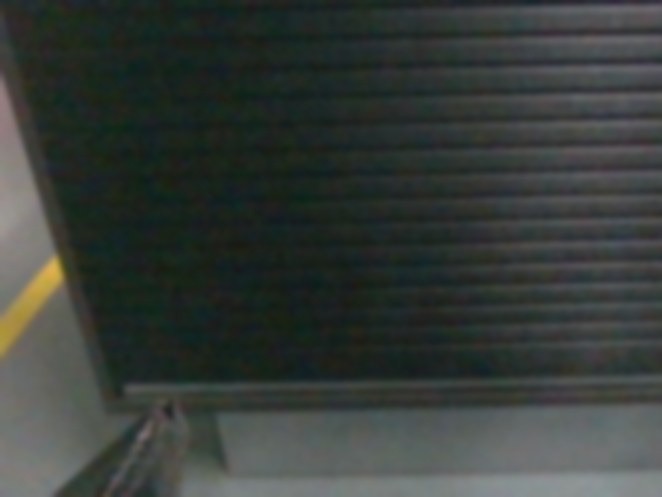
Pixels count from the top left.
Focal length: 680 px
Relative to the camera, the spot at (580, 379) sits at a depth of 67.2 cm.
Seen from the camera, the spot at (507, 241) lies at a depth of 60.0 cm.
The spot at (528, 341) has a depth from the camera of 65.1 cm.
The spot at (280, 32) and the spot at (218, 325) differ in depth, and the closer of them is the spot at (280, 32).
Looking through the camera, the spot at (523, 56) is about 52.5 cm away.
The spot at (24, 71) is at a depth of 54.7 cm.
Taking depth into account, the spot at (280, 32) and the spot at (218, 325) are 29.7 cm apart.
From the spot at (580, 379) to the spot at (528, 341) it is 7.9 cm.
